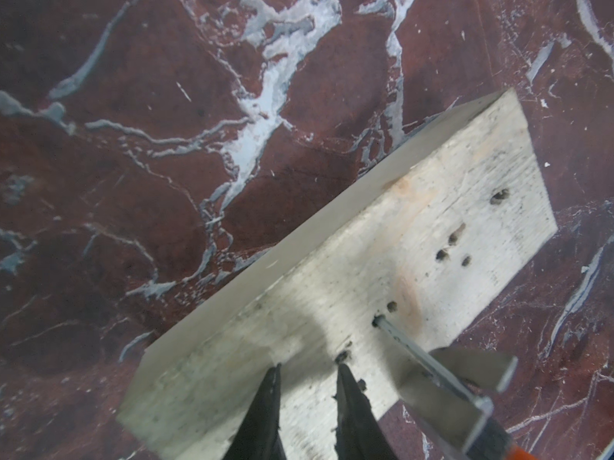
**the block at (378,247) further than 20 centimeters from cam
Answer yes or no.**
No

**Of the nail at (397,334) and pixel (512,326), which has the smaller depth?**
The nail at (397,334)

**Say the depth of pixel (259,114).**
12.2 centimeters

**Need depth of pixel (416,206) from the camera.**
10.8 centimeters

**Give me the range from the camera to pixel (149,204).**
11.3 centimeters

